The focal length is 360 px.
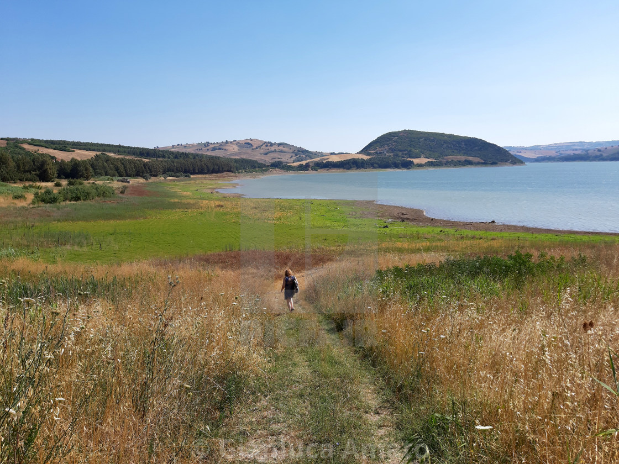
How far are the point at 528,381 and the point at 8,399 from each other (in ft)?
17.4

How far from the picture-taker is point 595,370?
386 cm

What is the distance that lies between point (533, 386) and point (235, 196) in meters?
66.4

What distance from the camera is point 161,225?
3394cm

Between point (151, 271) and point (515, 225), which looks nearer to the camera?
point (151, 271)

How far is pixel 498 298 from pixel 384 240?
67.5ft

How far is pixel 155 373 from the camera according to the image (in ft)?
14.4

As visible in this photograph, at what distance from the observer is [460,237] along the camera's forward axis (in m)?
29.8

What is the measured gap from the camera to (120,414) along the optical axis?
3.67 metres

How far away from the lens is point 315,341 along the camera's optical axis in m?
7.97

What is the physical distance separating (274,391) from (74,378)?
2751 millimetres

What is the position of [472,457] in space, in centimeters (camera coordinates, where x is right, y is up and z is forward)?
(156, -215, 340)

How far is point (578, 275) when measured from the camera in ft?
29.5

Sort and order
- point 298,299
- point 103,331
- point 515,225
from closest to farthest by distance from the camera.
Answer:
point 103,331, point 298,299, point 515,225

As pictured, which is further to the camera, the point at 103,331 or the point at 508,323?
the point at 508,323

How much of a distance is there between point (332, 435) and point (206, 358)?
2116 millimetres

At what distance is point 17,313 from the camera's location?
558cm

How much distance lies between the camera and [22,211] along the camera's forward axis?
3456 centimetres

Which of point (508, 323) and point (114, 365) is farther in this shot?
point (508, 323)

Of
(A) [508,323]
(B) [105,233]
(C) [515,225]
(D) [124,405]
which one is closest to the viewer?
(D) [124,405]

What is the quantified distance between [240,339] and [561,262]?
31.7 ft

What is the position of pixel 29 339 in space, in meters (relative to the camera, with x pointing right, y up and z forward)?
(-3.34, -1.29, 4.26)

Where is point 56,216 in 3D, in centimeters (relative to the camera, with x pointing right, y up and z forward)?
(-2440, 152, 3438)
